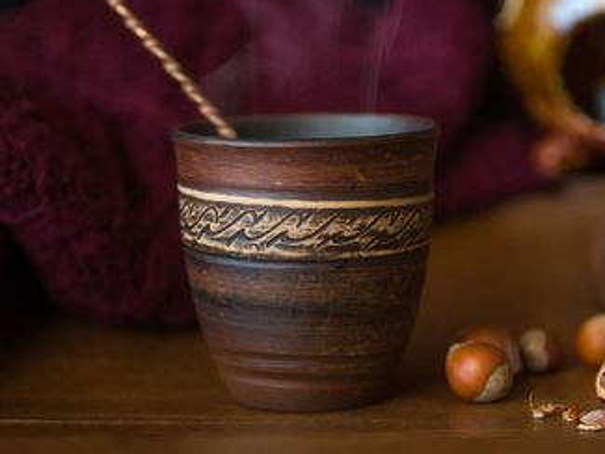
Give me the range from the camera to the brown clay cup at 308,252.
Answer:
~23.9 in
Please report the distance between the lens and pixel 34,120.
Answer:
~27.0 in
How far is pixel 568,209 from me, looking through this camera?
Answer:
~36.4 in
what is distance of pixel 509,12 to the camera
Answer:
~38.7 in
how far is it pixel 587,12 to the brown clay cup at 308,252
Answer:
~14.2 in
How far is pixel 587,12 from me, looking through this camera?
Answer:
~37.2 in
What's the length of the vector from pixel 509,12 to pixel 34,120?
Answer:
~13.1 in
